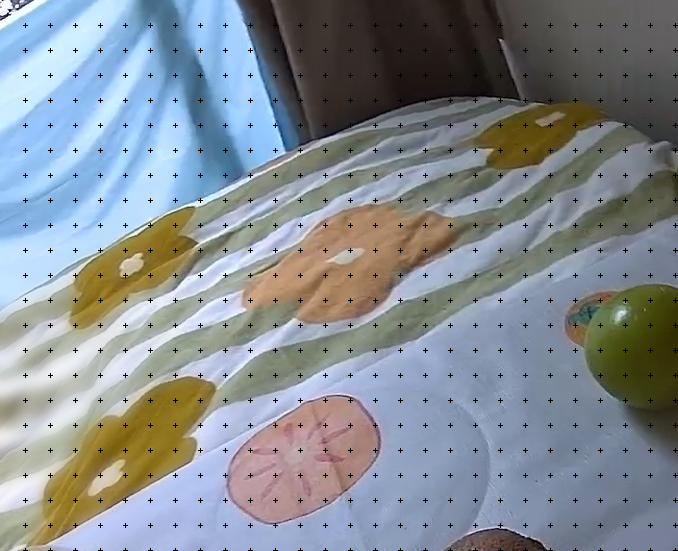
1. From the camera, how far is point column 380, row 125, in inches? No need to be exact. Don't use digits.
Fifty inches.
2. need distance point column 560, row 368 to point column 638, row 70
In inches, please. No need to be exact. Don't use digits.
Thirty-eight inches.
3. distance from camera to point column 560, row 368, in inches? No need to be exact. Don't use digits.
Twelve inches.
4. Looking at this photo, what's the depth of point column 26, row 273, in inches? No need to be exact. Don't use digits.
Fifty-nine inches.
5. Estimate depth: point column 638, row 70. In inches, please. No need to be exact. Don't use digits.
Forty-two inches.
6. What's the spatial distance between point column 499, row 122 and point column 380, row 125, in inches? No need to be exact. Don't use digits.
Nine inches.
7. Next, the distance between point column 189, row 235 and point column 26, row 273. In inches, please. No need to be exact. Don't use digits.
Twenty-four inches.
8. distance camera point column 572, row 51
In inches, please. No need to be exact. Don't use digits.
Forty-eight inches.
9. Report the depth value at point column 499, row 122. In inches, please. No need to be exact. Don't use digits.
Forty-four inches.
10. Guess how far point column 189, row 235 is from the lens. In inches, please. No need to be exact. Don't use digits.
Forty-five inches.
